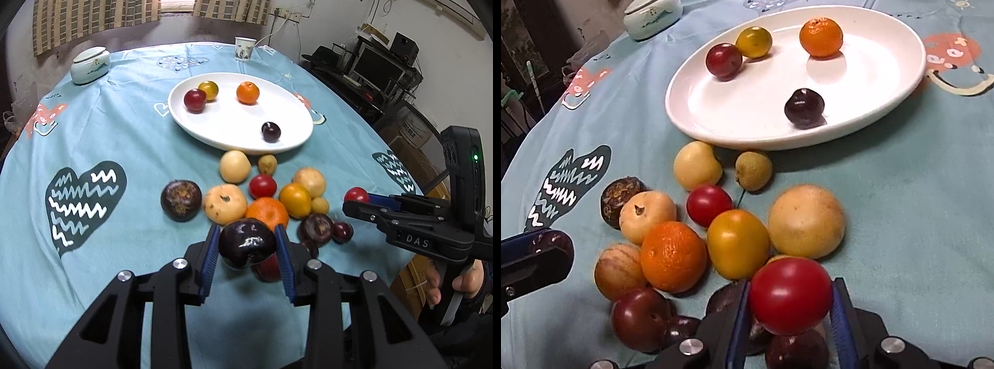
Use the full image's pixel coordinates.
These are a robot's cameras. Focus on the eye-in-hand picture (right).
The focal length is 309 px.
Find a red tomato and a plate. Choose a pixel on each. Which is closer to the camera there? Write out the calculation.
Red tomato: pixel (790, 296), depth ≈ 10.4 cm
Plate: pixel (903, 84), depth ≈ 22.3 cm
Comparison: 10.4 < 22.3
Closer to the camera: red tomato
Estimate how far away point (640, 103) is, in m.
0.35
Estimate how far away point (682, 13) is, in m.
0.57
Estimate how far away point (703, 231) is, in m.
0.21
